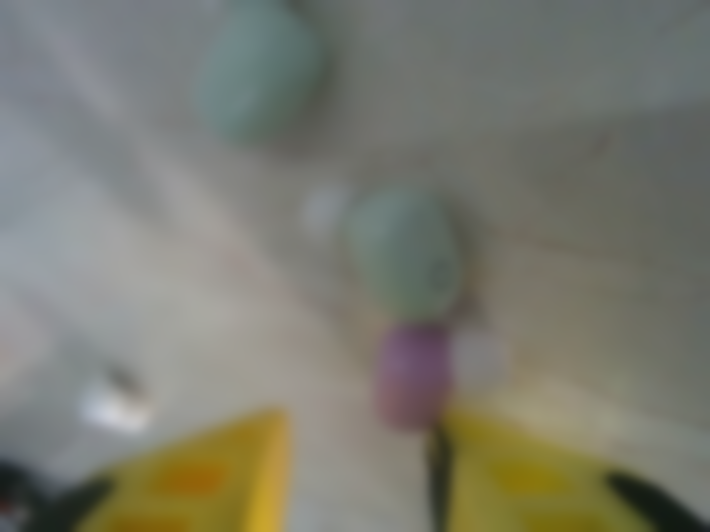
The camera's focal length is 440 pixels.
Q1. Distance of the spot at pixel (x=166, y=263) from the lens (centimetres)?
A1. Estimated at 10.8 cm.

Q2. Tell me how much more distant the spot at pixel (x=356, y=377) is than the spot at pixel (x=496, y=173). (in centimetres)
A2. About 3.5 cm.

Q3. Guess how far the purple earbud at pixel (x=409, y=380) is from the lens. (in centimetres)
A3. Roughly 7.2 cm from the viewpoint.

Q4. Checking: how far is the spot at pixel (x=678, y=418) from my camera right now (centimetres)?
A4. Maybe 6.9 cm.

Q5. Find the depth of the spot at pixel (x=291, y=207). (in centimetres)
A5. Maybe 8.2 cm.

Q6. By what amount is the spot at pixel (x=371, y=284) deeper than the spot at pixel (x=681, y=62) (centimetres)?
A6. 2.1 cm, approximately.

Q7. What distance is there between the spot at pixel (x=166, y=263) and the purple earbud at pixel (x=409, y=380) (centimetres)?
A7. I get 6.9 cm.

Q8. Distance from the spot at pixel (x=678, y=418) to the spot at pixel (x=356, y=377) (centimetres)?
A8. I get 5.8 cm.

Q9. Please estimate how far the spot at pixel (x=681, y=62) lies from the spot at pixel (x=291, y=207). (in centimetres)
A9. About 6.0 cm.

